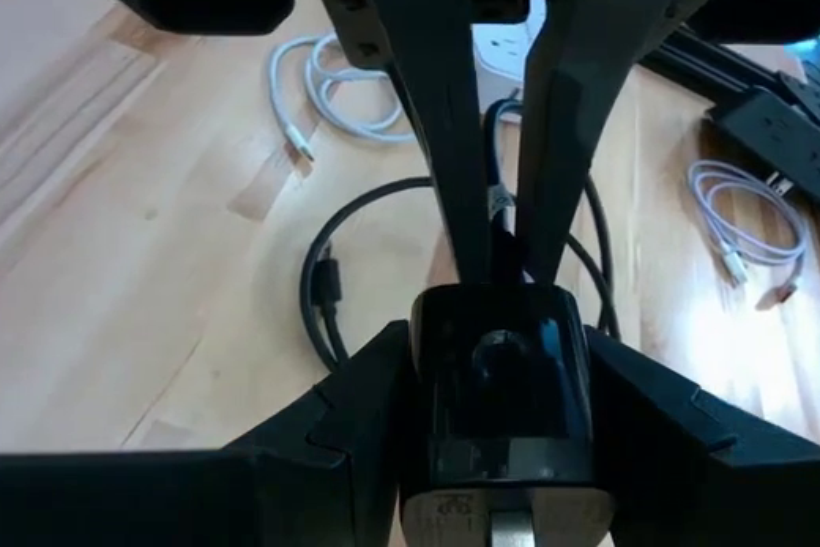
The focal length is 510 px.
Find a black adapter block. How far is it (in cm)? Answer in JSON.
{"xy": [797, 152], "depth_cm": 40.7}
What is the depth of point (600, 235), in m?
0.35
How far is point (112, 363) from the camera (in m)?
0.21
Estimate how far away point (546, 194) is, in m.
0.11
